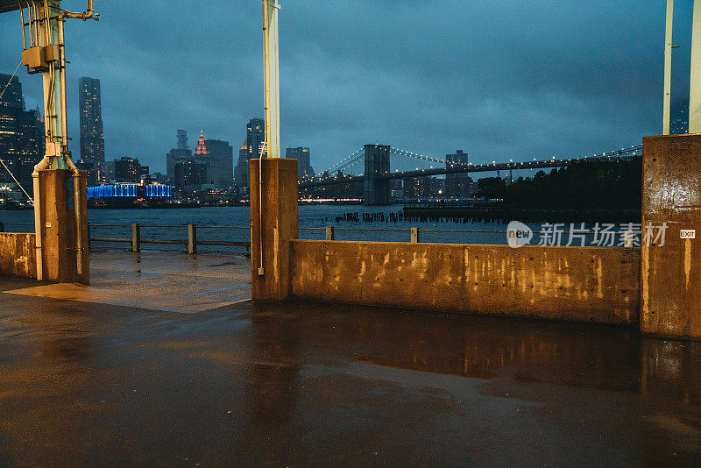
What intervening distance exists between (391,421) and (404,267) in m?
4.61

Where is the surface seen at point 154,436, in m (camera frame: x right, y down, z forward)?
(-1.50, 1.55, 4.04)

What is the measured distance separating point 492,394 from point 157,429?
116 inches

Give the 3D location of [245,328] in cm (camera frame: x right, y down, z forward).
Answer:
(-151, 135, 757)

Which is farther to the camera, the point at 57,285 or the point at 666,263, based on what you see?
the point at 57,285

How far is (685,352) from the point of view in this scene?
6.29m

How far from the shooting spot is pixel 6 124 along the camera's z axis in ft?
86.7

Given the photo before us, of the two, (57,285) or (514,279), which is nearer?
(514,279)

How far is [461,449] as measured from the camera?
3824mm

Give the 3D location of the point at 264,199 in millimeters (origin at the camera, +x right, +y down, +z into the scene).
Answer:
(-1560, -626, 9516)

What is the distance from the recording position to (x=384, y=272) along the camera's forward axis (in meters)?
8.95

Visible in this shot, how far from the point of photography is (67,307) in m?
9.09

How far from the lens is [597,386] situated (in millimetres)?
5141

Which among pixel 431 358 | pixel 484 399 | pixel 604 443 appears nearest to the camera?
pixel 604 443

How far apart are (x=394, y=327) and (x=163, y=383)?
3419 mm

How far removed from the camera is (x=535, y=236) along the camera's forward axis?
67000 mm

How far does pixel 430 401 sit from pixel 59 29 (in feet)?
39.2

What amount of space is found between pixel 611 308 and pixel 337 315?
13.2ft

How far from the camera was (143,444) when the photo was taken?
3.90 metres

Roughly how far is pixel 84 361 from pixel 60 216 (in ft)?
22.8

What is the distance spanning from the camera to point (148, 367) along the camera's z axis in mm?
5742

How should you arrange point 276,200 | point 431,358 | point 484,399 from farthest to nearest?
point 276,200, point 431,358, point 484,399

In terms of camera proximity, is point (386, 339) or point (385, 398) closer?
point (385, 398)
